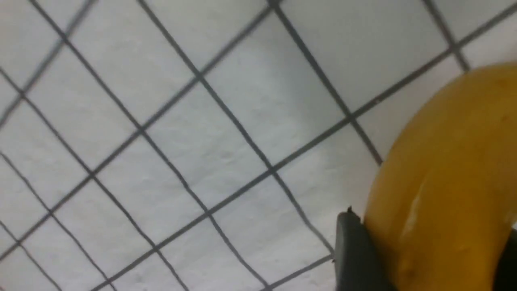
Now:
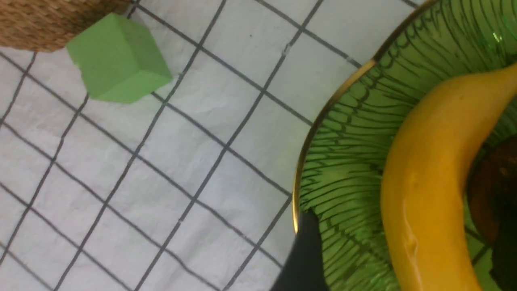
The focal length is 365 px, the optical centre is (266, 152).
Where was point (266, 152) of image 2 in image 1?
out of view
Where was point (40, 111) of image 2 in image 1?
out of view
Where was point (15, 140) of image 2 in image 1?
out of view
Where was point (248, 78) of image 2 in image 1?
out of view
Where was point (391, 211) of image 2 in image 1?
moved
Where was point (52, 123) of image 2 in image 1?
out of view
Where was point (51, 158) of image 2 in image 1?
out of view
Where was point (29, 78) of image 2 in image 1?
out of view
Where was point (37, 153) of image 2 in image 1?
out of view
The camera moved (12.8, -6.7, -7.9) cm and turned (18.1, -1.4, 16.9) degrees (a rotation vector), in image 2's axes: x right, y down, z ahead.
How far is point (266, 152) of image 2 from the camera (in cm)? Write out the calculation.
Match in image 1: out of view, so can't triangulate
Depth by eye ~ 21.4 cm
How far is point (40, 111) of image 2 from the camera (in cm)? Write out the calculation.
Match in image 1: out of view, so can't triangulate
Depth by eye ~ 25.9 cm
